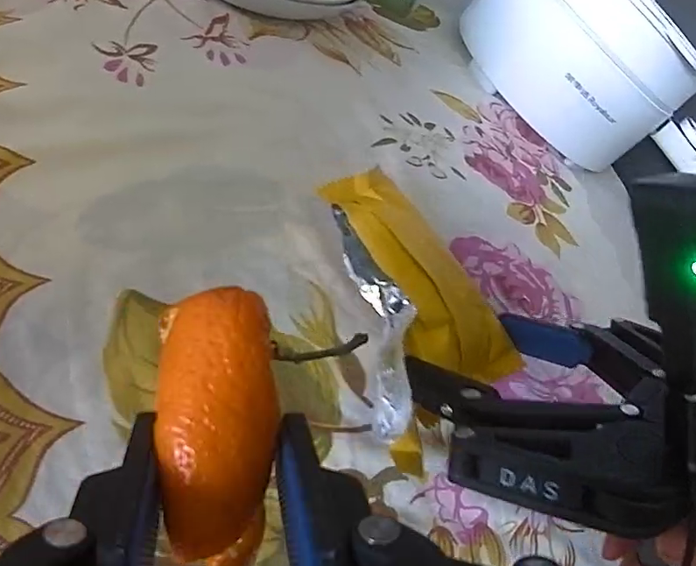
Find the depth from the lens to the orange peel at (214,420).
9.6 cm

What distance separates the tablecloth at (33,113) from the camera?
21.4 cm

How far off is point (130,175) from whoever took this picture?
22.8 cm

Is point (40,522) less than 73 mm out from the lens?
no

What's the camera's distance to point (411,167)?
33.9 cm

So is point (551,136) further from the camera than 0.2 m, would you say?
yes

